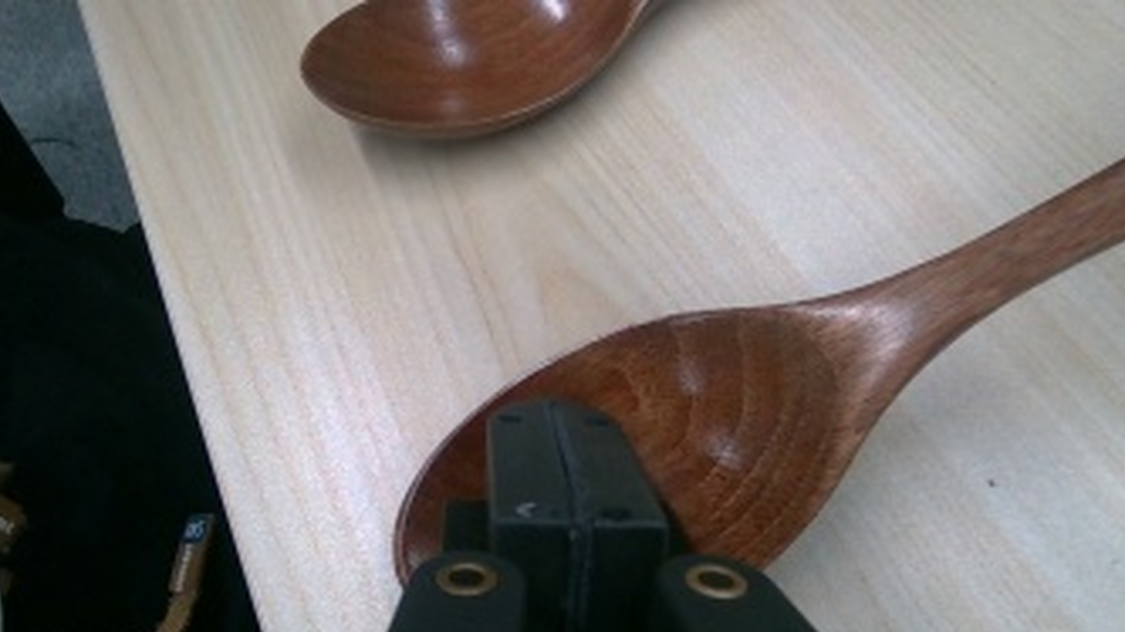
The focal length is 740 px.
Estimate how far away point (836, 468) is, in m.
0.102
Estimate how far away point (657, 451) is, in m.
0.094
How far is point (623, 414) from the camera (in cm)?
9.6
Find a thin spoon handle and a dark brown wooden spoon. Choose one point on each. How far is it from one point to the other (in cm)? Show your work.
Thin spoon handle: at (917, 309), depth ≈ 9.1 cm
Dark brown wooden spoon: at (434, 69), depth ≈ 14.1 cm
Gap in the image plane ≈ 8.2 cm
Depth gap = 14.1 - 9.1 = 5.0 cm
Straight-line distance = √(gap in the image plane² + depth gap²) = √(8.2² + 5.0²) = 9.6 cm
